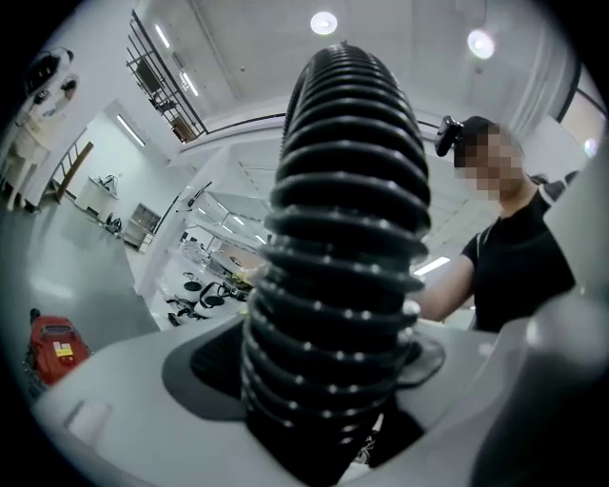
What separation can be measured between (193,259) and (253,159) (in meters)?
1.867

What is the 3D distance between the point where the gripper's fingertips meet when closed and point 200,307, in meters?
1.325

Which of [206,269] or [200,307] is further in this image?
[206,269]

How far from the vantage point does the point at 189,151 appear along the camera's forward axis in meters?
2.344

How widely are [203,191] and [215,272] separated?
3.572ft

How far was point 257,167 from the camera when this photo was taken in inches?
97.48

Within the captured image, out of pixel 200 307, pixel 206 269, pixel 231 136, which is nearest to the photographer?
pixel 200 307

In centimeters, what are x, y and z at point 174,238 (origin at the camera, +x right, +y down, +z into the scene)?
(-168.0, -6.7, 141.2)

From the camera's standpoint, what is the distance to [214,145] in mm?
2000

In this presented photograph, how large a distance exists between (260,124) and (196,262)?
206.9cm

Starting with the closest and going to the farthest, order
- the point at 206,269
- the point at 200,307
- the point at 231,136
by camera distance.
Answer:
the point at 200,307, the point at 206,269, the point at 231,136

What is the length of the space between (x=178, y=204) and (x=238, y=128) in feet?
4.970

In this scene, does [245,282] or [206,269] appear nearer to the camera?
[245,282]

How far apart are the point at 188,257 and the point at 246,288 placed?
100.4 centimetres

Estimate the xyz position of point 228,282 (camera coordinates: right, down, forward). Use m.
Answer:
(-0.602, 0.289, 0.979)

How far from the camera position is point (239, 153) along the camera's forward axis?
204.6 centimetres

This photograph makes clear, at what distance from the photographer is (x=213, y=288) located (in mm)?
1037

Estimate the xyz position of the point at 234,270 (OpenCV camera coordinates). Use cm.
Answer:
(-80.5, 29.2, 143.9)

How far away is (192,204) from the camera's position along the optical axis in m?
1.526

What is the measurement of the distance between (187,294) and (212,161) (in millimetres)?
1798

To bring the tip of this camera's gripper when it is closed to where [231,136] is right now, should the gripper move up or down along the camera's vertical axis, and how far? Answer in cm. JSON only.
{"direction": "up", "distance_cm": 189.3}

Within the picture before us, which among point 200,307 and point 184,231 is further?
point 184,231

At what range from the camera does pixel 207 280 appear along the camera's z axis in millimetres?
1066

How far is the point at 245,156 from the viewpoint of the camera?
2.131m

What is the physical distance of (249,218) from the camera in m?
2.047

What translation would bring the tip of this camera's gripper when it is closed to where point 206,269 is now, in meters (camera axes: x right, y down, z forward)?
(-1.116, 0.230, 1.248)
